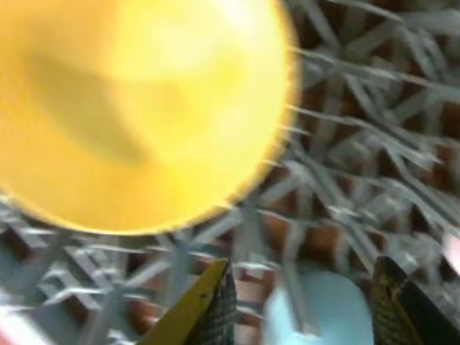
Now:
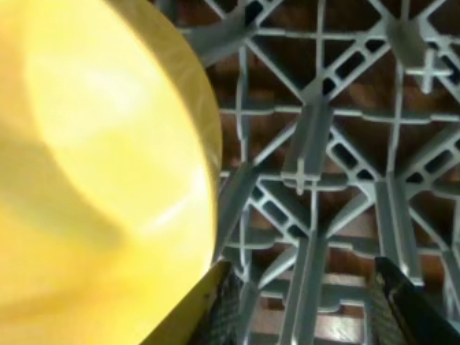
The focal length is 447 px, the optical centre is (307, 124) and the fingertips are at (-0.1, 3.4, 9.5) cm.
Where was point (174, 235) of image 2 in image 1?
[194, 162]
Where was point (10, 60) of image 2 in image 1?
[105, 11]
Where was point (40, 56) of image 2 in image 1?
[133, 14]
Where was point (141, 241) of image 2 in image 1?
[163, 162]
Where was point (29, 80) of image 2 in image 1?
[113, 24]
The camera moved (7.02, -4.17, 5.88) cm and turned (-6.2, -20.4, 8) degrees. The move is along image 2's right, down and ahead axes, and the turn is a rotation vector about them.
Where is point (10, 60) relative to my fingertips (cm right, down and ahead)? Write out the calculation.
Match in image 1: (105, 11)
Lens distortion: small
With the camera's turn undone = (105, 11) rotated by (6.2, 20.4, -8) degrees = (257, -12)
Shift in x = 257 - 10 = 247 px
Pixels from centre = 257 - 307 = -50 px
Depth = (focal length × move right - pixels from centre × move ahead) / shift = (447 × 7.02 - (-50) × 5.88) / 247 = (3137.94 - (-294)) / 247 = 3431.94 / 247 = 13.9 cm
Right of the camera ≈ -9.4 cm
Down from the camera ≈ -2.0 cm
Offset = (right, down, depth) - fingertips = (-9.4, -2.0, 13.9) - (-0.1, 3.4, 9.5) = (-9.3, -5.4, 4.4) cm
Would closing now pinch that exact spot? no
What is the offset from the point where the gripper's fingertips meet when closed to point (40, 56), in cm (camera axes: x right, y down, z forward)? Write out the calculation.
Match in image 1: (133, 14)
Lens distortion: small
With the camera's turn undone = (133, 14) rotated by (6.2, 20.4, -8) degrees = (281, -15)
Shift in x = 281 - 40 = 241 px
Pixels from centre = 281 - 307 = -26 px
Depth = (focal length × move right - pixels from centre × move ahead) / shift = (447 × 7.02 - (-26) × 5.88) / 241 = (3137.94 - (-152.88)) / 241 = 3290.82 / 241 = 13.7 cm
Right of the camera = (x - centre x) × depth / focal length = (40 - 307) × 13.7 / 447 = -8.2 cm
Down from the camera = (y - centre y) × depth / focal length = (56 - 124) × 13.7 / 447 = -2.1 cm
Offset = (right, down, depth) - fingertips = (-8.2, -2.1, 13.7) - (-0.1, 3.4, 9.5) = (-8.1, -5.5, 4.2) cm
Would closing now pinch that exact spot? no
